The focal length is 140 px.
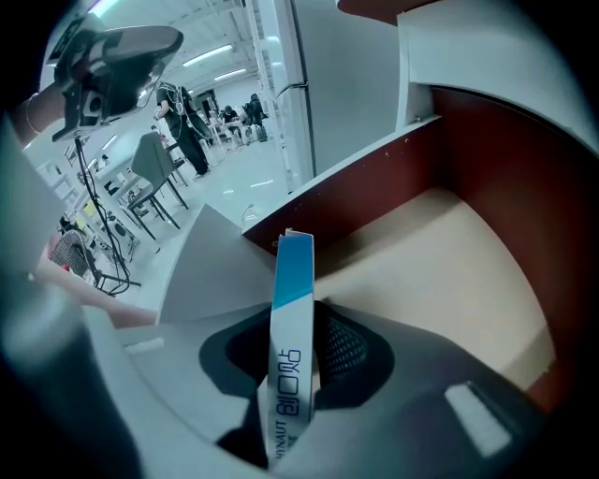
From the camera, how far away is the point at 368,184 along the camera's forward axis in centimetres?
13.0

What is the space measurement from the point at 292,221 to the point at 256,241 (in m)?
0.052

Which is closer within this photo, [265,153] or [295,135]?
[295,135]

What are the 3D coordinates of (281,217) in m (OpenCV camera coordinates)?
(-0.018, -0.018, 0.147)

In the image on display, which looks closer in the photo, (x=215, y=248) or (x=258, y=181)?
(x=215, y=248)

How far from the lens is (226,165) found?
206.7 centimetres

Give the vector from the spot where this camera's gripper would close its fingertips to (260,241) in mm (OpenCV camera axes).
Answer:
(-39, -44, 61)

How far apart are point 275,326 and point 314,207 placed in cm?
11.0

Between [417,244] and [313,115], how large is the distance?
1.578 feet

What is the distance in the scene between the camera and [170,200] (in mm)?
1489

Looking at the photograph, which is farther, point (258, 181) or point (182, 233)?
point (258, 181)

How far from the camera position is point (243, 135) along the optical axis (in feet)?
9.551

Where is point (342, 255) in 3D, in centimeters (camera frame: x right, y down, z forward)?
(5.4, 2.7, 16.8)

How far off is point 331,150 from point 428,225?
0.470 m

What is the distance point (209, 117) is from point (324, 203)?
19.386ft

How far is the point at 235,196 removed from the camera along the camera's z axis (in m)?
1.316

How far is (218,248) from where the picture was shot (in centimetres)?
12.4

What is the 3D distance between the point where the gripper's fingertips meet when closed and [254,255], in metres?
0.074

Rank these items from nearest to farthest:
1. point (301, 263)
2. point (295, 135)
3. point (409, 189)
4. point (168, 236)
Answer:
point (301, 263) < point (409, 189) < point (295, 135) < point (168, 236)

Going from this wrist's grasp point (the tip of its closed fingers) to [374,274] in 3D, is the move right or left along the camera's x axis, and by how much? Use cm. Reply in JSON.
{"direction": "right", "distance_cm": 8.9}

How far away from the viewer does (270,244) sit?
17.2 centimetres

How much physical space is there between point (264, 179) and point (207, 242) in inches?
60.39

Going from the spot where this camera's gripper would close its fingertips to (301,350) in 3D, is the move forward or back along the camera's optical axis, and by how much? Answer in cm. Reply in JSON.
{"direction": "back", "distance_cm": 3.9}

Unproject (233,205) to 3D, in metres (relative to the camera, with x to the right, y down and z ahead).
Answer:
(-0.597, -0.266, 1.222)

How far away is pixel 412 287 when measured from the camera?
4.34 inches

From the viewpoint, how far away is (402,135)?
0.098m

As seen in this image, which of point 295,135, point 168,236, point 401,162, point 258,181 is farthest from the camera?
point 258,181
